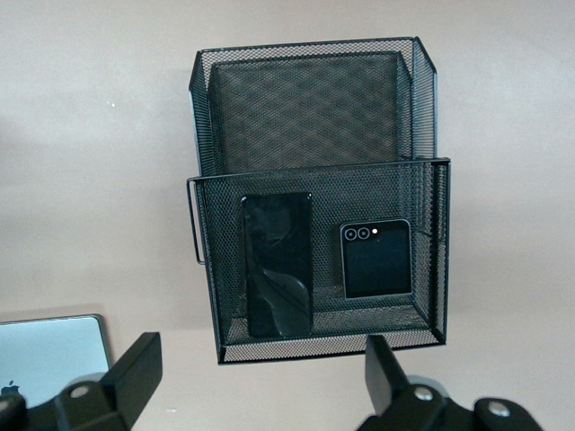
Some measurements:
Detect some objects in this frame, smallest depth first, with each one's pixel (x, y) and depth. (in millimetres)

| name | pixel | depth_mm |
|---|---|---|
| black smartphone | [277, 227] | 351 |
| black smartphone | [376, 260] | 358 |
| black mesh tray | [417, 192] | 381 |
| black mesh tray | [262, 108] | 460 |
| silver tablet | [39, 358] | 522 |

